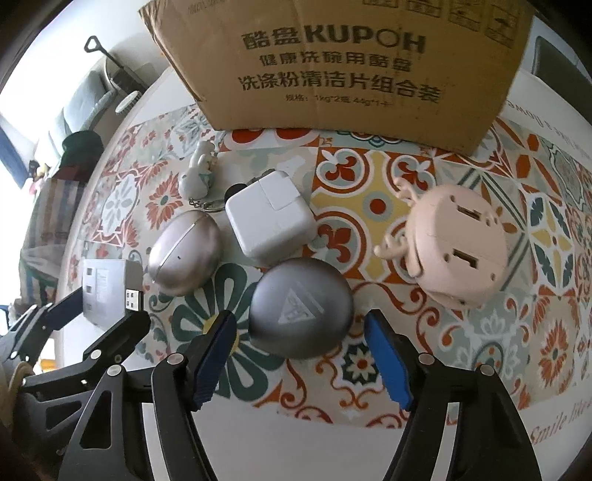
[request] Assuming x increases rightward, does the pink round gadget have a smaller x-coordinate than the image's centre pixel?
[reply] No.
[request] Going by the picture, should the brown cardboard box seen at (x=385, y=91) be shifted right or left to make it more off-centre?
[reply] Right.
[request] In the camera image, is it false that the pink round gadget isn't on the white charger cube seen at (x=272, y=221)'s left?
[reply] No.
